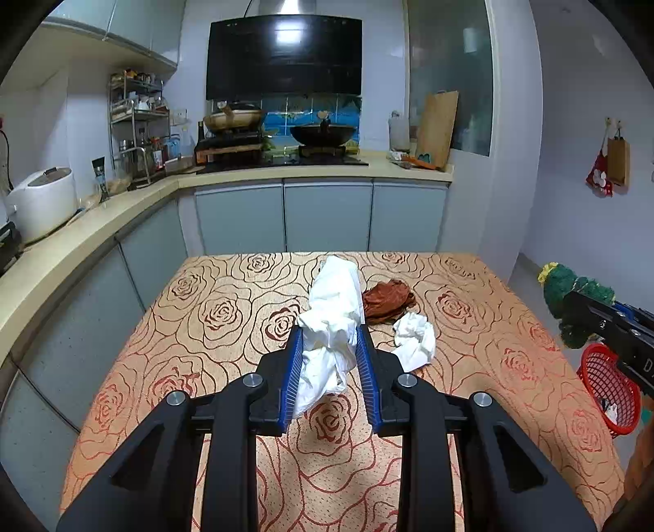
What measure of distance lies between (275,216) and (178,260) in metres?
0.43

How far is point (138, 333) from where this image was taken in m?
0.28

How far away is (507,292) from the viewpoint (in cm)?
38.7

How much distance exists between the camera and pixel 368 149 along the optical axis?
55.35 inches

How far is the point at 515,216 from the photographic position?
0.84m

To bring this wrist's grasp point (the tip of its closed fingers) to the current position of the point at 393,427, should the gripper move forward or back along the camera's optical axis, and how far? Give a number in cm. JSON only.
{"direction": "back", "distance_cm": 6.9}

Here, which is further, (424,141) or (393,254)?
(424,141)

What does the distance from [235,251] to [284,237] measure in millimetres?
218

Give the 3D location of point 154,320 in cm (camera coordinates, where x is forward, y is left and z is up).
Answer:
(31.3, 26.1, -7.4)

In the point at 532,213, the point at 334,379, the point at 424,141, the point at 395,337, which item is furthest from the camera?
the point at 532,213

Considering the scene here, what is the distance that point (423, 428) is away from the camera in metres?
0.05

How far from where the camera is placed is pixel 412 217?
3.514ft

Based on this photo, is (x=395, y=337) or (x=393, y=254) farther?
(x=393, y=254)

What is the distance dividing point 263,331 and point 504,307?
0.39 meters

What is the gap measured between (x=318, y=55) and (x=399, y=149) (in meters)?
0.73

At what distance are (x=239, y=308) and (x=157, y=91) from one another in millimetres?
1414

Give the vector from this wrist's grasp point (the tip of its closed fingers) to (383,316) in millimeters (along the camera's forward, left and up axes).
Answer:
(189, -74, -23)

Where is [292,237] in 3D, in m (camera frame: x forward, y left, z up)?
(1.028, 0.141, 0.142)

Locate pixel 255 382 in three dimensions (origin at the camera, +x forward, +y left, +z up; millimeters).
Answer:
(74, 23, -36)

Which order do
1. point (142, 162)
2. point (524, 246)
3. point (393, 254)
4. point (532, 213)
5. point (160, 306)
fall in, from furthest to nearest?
1. point (524, 246)
2. point (532, 213)
3. point (142, 162)
4. point (393, 254)
5. point (160, 306)

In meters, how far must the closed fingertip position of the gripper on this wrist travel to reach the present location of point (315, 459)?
0.14

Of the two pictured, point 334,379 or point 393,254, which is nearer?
point 334,379

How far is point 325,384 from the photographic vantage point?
0.11 meters

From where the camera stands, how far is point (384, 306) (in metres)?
0.30

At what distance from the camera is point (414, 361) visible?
0.818 feet

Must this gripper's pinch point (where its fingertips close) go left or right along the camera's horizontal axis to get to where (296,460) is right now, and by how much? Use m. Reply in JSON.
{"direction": "left", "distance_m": 0.026}
